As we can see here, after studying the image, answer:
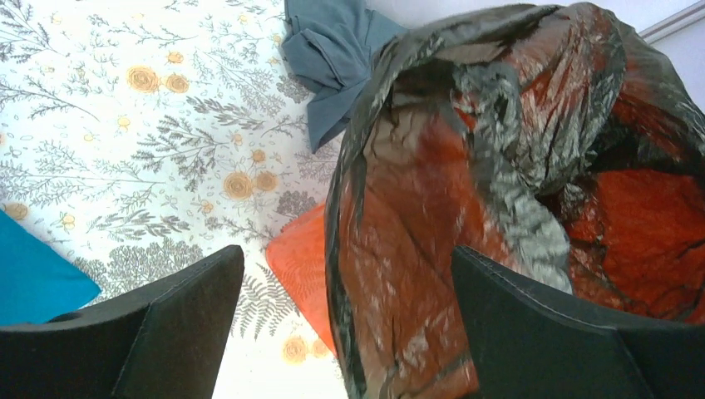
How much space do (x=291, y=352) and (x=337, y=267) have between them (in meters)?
0.336

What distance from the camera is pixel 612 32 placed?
11.54 inches

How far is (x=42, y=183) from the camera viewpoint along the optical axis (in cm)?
38.3

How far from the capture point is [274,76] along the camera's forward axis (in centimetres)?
56.2

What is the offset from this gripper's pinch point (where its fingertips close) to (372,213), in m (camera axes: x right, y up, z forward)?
(0.012, 0.013, 0.048)

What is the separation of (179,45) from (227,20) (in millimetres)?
91

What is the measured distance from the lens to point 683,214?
0.329 meters

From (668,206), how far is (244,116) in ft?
1.681

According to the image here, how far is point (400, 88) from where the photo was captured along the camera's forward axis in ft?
0.614

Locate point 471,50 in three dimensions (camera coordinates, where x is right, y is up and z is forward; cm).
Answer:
(6.5, 8.5, 19.7)

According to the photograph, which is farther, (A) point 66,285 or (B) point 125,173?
(B) point 125,173

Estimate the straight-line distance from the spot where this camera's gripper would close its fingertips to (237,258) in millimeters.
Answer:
45

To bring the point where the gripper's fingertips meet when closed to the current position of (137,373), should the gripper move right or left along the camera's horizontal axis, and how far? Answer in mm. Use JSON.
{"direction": "left", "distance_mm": 43}

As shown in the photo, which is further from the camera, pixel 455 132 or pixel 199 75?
pixel 199 75

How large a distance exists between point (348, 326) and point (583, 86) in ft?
0.851

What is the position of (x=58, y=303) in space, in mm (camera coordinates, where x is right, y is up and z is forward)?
(-296, -100, 353)

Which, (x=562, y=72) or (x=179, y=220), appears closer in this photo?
(x=562, y=72)

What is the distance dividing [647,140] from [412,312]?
0.271 meters

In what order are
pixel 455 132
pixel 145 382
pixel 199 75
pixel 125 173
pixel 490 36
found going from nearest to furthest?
pixel 145 382 < pixel 455 132 < pixel 490 36 < pixel 125 173 < pixel 199 75

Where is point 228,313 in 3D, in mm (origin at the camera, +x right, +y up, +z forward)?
(-45, -40, 128)

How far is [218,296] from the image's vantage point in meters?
0.119

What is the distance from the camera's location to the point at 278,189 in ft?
1.723

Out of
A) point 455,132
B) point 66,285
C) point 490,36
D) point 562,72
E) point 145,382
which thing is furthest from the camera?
point 66,285

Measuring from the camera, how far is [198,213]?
1.506 feet

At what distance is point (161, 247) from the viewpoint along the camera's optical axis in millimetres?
429

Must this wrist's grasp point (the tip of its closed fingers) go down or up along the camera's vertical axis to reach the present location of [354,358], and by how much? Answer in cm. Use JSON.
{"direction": "down", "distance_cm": 7.0}

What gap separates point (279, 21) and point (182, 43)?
0.170 metres
